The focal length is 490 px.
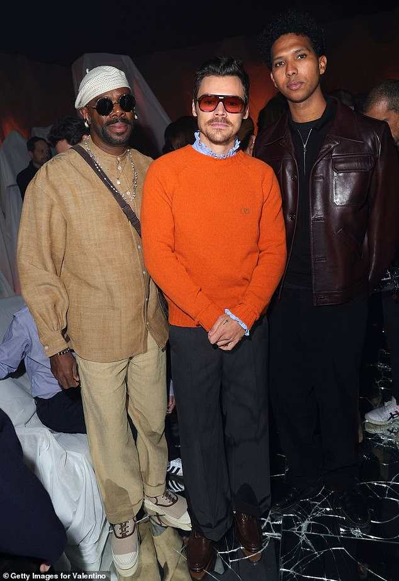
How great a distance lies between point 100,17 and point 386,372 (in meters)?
5.28

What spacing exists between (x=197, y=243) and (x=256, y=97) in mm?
6293

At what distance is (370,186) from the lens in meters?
2.04

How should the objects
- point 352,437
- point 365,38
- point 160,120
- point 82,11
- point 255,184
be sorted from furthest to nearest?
point 365,38, point 82,11, point 160,120, point 352,437, point 255,184

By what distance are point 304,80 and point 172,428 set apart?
2016mm

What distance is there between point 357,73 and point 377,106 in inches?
201

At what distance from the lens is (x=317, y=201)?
2.01 m

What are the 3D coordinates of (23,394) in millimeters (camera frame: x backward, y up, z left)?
(-2506, -532, 896)

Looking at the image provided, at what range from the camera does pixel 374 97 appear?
2646 millimetres

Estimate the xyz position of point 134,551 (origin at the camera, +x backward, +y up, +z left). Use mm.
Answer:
(-2145, -1135, 281)

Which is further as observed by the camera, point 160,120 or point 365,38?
point 365,38

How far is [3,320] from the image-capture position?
2.79 meters

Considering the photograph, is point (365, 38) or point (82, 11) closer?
point (82, 11)

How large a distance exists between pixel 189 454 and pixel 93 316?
68 centimetres

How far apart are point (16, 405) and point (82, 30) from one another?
5.46m

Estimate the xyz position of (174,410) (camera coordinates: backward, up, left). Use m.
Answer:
(-3.11, -0.76, 0.16)

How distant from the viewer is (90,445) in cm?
213

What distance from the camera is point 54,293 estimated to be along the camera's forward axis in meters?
1.92

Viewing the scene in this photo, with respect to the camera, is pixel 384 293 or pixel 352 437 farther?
pixel 384 293

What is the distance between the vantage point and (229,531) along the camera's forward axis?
7.35 ft

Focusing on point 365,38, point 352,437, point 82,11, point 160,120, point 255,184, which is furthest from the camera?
point 365,38

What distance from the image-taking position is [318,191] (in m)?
2.01

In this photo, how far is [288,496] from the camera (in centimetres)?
235
